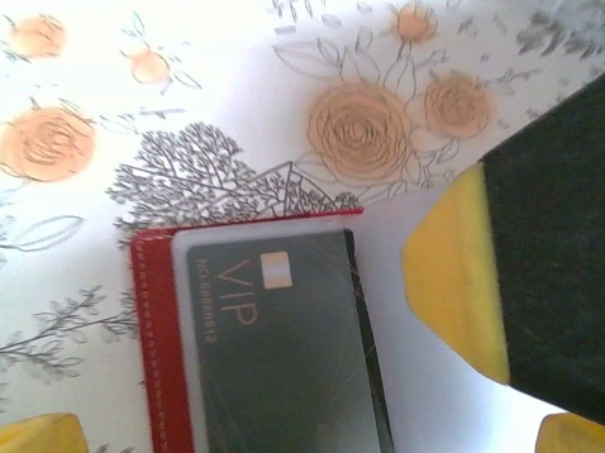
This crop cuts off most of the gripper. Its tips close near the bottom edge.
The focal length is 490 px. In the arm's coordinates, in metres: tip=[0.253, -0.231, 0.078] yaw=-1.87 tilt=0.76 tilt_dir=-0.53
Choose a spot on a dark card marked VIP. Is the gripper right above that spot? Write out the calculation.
Dark card marked VIP: pixel (291, 392)
Where the gripper would land: (289, 419)
Offset right in the image ≈ 0.001 m
Offset up in the image ≈ 0.008 m
Image right, in the arm's axes = (cos(yaw), sin(yaw)) = (cos(-1.87), sin(-1.87)) = (-0.295, -0.956)
Image up, in the arm's axes = (-sin(yaw), cos(yaw)) = (0.956, -0.295)
Move = offset right × image right + offset up × image up = 0.001 × (-0.295, -0.956) + 0.008 × (0.956, -0.295) = (0.007, -0.003) m
New position = tip + move = (0.253, -0.231) + (0.007, -0.003) = (0.260, -0.234) m
Length of the move = √(0.007² + (-0.003)²) = 0.008 m
Lined up (within 0.02 m)? 0.008 < 0.02, so yes
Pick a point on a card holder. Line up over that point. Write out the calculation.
Card holder: pixel (151, 378)
Where the gripper would land: (289, 419)
Offset right in the image ≈ -0.041 m
Offset up in the image ≈ 0.013 m
Image right, in the arm's axes = (cos(yaw), sin(yaw)) = (cos(-1.87), sin(-1.87)) = (-0.295, -0.956)
Image up, in the arm's axes = (-sin(yaw), cos(yaw)) = (0.956, -0.295)
Move = offset right × image right + offset up × image up = -0.041 × (-0.295, -0.956) + 0.013 × (0.956, -0.295) = (0.025, 0.035) m
New position = tip + move = (0.253, -0.231) + (0.025, 0.035) = (0.278, -0.196) m
Length of the move = √(0.025² + 0.035²) = 0.043 m
Lined up already (within 0.02 m)? 0.043 ≥ 0.02, so no
